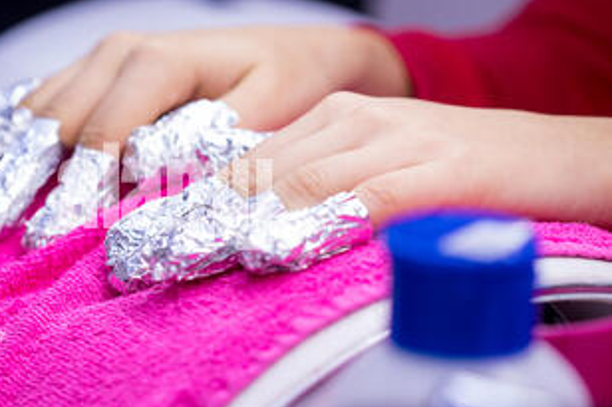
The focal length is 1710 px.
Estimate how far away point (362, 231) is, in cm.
49.1
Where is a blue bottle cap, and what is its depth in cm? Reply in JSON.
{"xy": [461, 284], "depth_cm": 40.3}
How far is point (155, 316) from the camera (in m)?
0.495
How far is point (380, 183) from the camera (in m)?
0.494
